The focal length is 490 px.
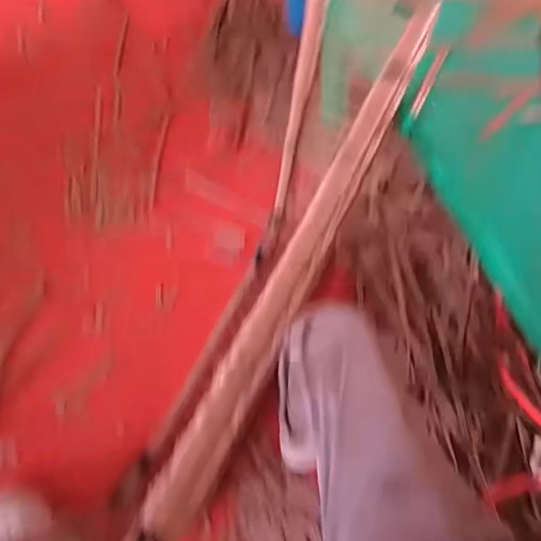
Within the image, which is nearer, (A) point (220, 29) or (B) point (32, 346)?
(B) point (32, 346)

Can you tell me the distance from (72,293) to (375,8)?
0.805m

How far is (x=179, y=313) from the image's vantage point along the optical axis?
3.403 ft

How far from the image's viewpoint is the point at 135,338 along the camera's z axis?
102.0cm

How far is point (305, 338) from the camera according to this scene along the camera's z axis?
547 millimetres

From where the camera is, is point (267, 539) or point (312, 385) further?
point (267, 539)

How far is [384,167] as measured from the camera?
1091 mm

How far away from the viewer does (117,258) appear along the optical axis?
43.24 inches

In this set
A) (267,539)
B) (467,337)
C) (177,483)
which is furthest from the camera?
(467,337)

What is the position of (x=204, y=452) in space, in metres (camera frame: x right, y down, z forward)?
(-0.045, 0.124, 0.334)

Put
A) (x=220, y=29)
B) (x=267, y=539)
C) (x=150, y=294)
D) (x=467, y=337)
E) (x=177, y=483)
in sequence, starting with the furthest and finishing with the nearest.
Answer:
1. (x=220, y=29)
2. (x=150, y=294)
3. (x=467, y=337)
4. (x=267, y=539)
5. (x=177, y=483)

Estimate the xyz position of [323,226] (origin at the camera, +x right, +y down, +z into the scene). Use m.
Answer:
(0.043, -0.036, 0.401)

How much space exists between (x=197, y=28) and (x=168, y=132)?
1.127 feet

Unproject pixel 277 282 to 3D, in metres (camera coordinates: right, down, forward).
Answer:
(0.006, 0.009, 0.373)

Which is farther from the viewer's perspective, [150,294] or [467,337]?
[150,294]

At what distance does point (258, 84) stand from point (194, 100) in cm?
16.5

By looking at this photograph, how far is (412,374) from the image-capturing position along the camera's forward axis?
929 millimetres

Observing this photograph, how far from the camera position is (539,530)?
2.559ft

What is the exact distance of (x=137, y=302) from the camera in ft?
3.419

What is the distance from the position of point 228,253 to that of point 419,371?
0.465 metres

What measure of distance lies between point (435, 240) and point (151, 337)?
0.625 metres

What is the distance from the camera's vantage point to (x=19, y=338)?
1.038 metres

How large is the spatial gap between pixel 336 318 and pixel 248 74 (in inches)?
35.84
